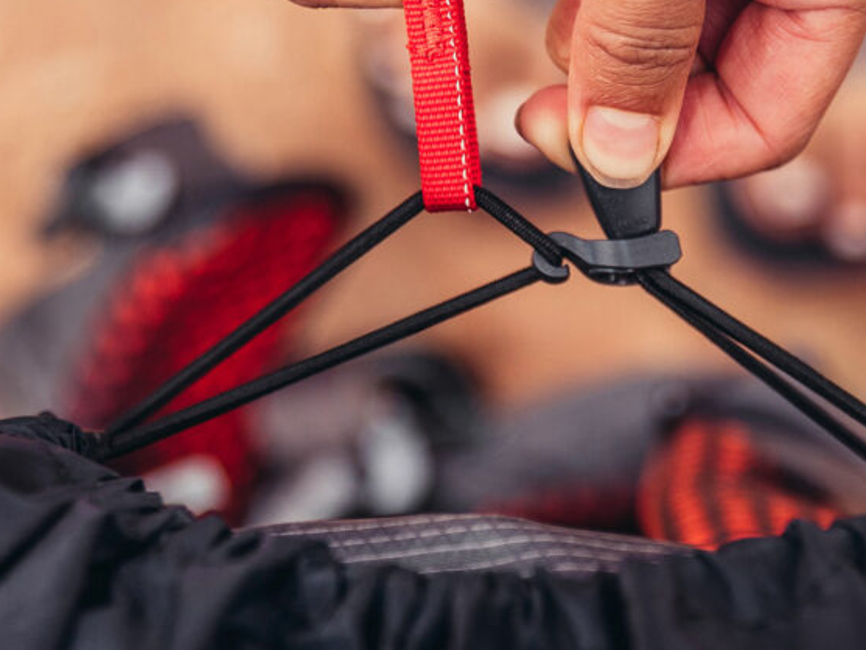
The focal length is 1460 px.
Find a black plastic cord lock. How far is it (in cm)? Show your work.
Position in the image: (614, 255)
Edge pixels: (534, 262), (681, 251)
Size in pixels = sqrt((681 - 534)**2 + (262 - 251)**2) = 147 px
Physical size ~ 2.6 cm
Depth = focal length * physical size / size in pixels = 1460 * 2.6 / 147 = 25.8 cm
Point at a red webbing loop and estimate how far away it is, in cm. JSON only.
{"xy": [442, 97], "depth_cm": 25.6}
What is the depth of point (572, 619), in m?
0.221
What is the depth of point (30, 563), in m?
0.211
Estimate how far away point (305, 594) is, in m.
0.224
